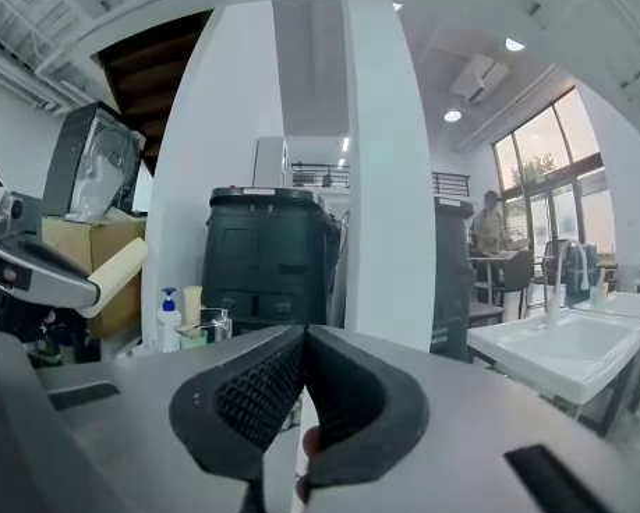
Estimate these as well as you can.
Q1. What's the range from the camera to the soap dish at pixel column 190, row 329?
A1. 0.46 metres

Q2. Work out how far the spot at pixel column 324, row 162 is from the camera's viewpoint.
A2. 6.27 metres

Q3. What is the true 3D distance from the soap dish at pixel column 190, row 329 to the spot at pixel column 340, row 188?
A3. 5.88 metres

